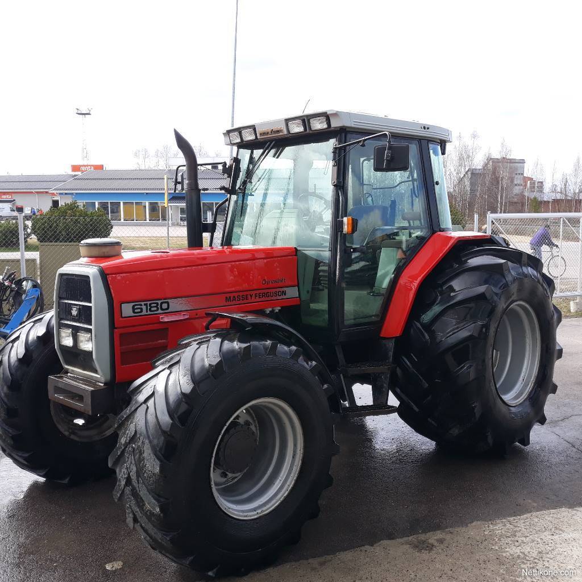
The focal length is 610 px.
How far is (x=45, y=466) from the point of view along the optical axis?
13.0 ft

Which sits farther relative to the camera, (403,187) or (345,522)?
(403,187)

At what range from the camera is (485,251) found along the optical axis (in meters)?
4.42

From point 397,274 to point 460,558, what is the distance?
6.18 feet

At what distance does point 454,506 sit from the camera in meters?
3.80

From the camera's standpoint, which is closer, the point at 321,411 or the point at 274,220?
the point at 321,411

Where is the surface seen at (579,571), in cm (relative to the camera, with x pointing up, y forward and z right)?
(-143, 310, 147)

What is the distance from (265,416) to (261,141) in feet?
6.48

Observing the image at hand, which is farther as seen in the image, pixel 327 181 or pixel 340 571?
pixel 327 181

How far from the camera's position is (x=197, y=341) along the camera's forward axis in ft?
10.2

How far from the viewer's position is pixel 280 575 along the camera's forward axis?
3.08 m

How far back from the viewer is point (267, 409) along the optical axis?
3309 mm

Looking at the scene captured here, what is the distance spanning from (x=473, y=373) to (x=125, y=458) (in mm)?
2294

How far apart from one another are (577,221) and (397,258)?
8.38 metres

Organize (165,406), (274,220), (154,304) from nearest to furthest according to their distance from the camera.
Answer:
1. (165,406)
2. (154,304)
3. (274,220)

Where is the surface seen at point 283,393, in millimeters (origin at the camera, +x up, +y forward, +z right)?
(-534, 3158, -40)

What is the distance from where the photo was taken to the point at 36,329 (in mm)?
3969

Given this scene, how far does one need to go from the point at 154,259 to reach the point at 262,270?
2.32 feet

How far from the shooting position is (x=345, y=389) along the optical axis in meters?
4.06

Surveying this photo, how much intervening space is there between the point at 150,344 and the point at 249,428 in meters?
0.76

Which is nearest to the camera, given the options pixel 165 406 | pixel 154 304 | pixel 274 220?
pixel 165 406

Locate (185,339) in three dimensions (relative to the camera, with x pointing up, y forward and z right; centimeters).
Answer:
(-26, 324, -56)

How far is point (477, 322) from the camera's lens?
158 inches
